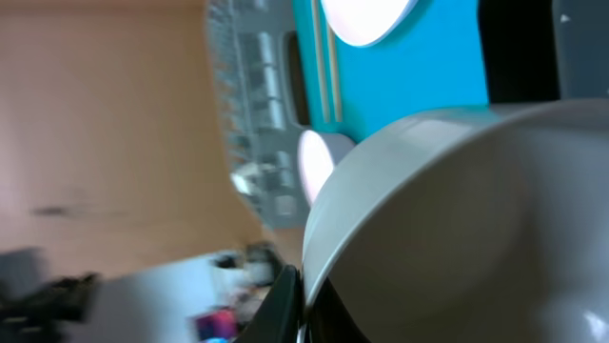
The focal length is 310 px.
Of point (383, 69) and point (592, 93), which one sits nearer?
point (592, 93)

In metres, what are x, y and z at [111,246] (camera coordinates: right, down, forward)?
(-0.590, 0.236, 0.951)

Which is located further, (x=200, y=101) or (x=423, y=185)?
(x=200, y=101)

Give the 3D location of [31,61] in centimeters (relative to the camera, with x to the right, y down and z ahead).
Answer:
(-74.1, -29.9, 84.0)

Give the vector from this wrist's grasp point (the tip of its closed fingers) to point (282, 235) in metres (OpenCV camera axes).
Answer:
(-0.055, 0.150, 0.780)

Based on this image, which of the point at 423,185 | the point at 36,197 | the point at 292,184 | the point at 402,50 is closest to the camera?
the point at 423,185

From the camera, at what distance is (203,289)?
260.9 cm

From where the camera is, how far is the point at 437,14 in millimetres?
232

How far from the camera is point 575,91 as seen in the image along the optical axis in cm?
15.4

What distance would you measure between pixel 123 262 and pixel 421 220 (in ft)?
3.52

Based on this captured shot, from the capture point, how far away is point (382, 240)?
0.13 metres

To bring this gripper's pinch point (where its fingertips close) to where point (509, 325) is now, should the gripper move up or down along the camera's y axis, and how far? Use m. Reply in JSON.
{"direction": "down", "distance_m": 0.030}

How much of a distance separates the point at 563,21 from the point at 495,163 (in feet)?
0.32

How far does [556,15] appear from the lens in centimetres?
15.7

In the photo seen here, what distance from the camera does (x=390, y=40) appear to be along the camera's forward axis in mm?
288

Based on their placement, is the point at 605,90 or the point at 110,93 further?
the point at 110,93

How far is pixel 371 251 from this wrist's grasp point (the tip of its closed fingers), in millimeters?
47

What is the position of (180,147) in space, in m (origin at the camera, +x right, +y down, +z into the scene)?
(-0.387, -0.074, 0.983)

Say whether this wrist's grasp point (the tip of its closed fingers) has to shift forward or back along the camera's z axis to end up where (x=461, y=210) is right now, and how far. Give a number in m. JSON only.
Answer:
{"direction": "forward", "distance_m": 0.037}

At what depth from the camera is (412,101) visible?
10.79 inches

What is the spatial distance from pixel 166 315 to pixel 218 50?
241.6 centimetres

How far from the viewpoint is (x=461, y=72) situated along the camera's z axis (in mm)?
221

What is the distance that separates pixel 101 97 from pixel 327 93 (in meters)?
0.79

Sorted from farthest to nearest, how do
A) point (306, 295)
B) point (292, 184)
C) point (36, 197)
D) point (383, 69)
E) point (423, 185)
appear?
point (36, 197), point (292, 184), point (383, 69), point (423, 185), point (306, 295)

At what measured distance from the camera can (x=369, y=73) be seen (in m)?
0.33

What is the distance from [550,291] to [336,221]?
10.9cm

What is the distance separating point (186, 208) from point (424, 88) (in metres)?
0.91
